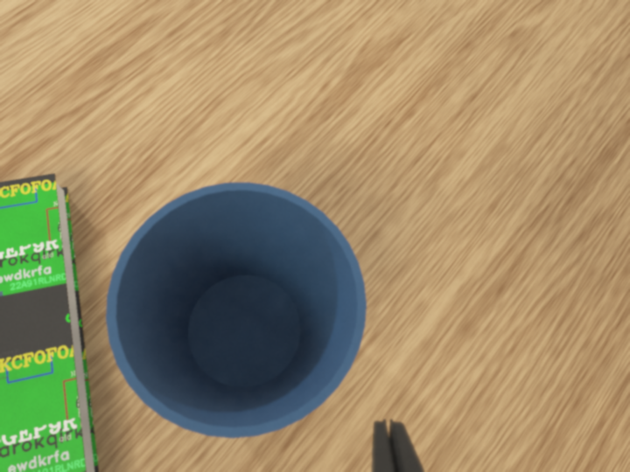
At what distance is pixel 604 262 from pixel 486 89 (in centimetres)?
11.7

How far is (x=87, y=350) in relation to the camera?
22.5 cm

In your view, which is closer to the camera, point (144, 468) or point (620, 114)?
point (144, 468)

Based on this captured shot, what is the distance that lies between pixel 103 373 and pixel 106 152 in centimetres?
11.0

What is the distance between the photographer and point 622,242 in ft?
0.895

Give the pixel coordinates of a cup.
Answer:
(236,309)

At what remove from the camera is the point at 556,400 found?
24.2cm

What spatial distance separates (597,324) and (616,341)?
0.040 ft

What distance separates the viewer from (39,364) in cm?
20.6

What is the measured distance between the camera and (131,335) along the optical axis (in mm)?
163

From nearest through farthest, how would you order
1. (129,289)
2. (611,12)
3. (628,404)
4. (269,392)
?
(129,289) < (269,392) < (628,404) < (611,12)

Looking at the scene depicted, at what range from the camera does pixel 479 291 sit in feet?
0.836

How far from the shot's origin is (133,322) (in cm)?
16.7

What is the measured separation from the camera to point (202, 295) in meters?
0.234

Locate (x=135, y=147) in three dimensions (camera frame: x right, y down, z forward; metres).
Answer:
(-0.093, -0.046, 0.257)

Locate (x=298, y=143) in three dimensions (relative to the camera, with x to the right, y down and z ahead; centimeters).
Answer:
(-0.9, -5.0, 26.9)

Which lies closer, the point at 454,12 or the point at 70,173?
the point at 70,173

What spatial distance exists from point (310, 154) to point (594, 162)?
16.4 centimetres
